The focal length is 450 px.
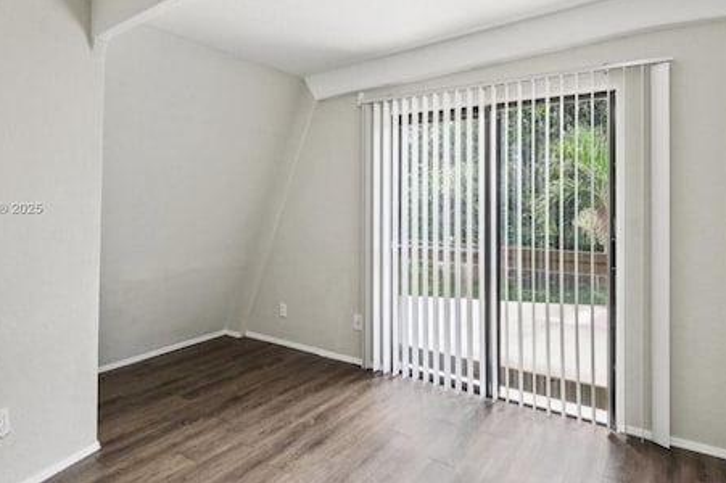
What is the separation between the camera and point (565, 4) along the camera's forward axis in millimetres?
2458

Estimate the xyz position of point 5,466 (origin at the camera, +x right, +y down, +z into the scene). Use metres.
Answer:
(-1.59, 0.99, 2.04)

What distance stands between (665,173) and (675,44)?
702 millimetres

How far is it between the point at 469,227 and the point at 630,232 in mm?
950

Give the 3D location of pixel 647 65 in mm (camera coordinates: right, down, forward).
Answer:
(1580, -987, 2483)

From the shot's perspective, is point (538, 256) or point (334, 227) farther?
point (334, 227)

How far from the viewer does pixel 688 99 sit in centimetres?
241

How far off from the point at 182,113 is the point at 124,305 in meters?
1.60

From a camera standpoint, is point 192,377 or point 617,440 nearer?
point 617,440

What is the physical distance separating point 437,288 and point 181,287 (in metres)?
2.20

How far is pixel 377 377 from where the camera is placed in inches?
140

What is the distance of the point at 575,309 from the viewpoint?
277cm

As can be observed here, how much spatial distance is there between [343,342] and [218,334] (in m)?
1.46

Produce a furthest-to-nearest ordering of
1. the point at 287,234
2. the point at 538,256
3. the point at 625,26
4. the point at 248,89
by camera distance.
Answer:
the point at 287,234 > the point at 248,89 > the point at 538,256 > the point at 625,26

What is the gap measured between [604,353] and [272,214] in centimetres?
290

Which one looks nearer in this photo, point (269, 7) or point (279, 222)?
point (269, 7)

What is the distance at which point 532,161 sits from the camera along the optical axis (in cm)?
285

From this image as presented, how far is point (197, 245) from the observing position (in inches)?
151

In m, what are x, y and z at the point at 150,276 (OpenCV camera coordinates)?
(-1.71, 0.27, 3.60)

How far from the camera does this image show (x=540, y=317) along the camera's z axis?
2.91m

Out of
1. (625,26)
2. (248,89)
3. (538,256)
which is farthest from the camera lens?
(248,89)

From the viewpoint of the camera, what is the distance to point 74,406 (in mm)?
2329

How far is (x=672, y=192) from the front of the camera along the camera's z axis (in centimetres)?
249
